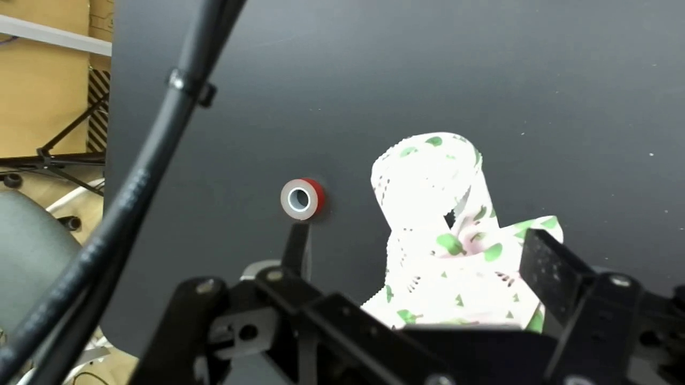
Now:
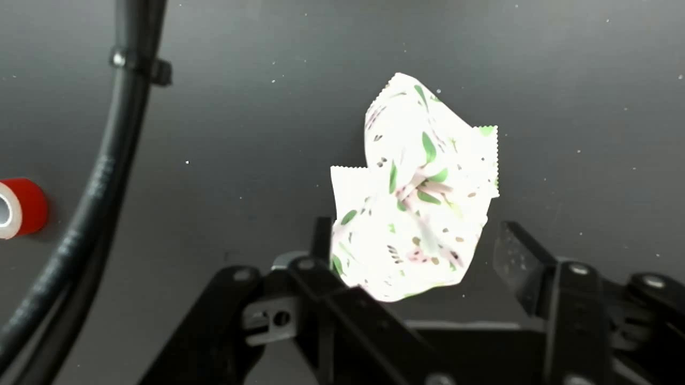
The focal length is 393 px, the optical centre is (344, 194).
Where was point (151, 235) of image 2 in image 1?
hidden
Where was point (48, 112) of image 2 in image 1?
[342, 134]
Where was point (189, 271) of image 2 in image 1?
hidden
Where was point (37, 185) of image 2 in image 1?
[320, 182]
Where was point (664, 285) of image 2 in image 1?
on the gripper
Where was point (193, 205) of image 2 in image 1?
hidden
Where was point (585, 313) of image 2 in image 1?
on the gripper
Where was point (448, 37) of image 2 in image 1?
[666, 116]
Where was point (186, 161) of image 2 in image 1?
hidden
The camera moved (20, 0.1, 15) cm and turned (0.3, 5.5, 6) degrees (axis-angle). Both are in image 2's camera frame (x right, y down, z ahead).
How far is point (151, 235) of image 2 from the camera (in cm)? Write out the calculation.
Same point in image 1: hidden, so can't triangulate
Estimated depth ≈ 34.5 cm
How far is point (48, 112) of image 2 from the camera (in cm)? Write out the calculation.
Same point in image 1: (342, 134)
Lens distortion: small
With the camera's turn undone = (342, 134) rotated by (-0.3, -5.5, -6) degrees = (298, 138)
Parallax in x = 298 - 48 = 250 px
Pixels from centre = 298 - 344 = -46 px
Depth = (focal length × move right - pixels from centre × move ahead) / parallax = (393 × 20 - (-46) × 15) / 250 = (7860 - (-690)) / 250 = 8550 / 250 = 34.2 cm
